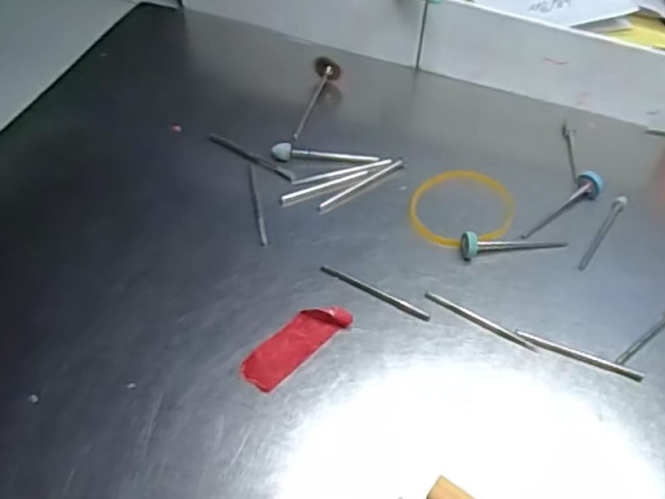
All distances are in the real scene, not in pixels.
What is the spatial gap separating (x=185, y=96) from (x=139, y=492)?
7.13 inches

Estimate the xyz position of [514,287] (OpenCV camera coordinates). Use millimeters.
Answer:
(68, 14, 230)

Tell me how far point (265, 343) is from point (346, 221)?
62 mm

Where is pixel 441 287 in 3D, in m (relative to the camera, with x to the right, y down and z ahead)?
(0.040, 0.014, 0.228)

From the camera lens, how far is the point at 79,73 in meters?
0.31

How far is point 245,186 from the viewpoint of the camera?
10.15 inches

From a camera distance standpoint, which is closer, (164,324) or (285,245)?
(164,324)

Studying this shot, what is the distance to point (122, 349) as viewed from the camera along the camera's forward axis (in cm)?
21.0

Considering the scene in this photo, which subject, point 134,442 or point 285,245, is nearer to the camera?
point 134,442

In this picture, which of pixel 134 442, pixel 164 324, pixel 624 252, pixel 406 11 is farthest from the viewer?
pixel 406 11

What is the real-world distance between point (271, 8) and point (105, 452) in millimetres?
232

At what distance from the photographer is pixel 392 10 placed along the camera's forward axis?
0.30 m

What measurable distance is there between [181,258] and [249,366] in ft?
0.17

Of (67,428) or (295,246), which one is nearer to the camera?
(67,428)

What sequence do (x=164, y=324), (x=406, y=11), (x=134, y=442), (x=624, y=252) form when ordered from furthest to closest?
(x=406, y=11), (x=624, y=252), (x=164, y=324), (x=134, y=442)

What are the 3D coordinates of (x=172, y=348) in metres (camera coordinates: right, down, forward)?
(-0.051, 0.032, 0.211)

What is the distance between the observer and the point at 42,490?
185 mm

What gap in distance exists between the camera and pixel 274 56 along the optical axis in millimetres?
325

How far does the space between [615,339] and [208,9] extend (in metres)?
0.26

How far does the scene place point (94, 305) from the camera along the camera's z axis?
0.723 feet

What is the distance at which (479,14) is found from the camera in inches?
11.17

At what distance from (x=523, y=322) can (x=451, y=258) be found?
3.6 centimetres

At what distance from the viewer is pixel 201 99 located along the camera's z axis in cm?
29.9
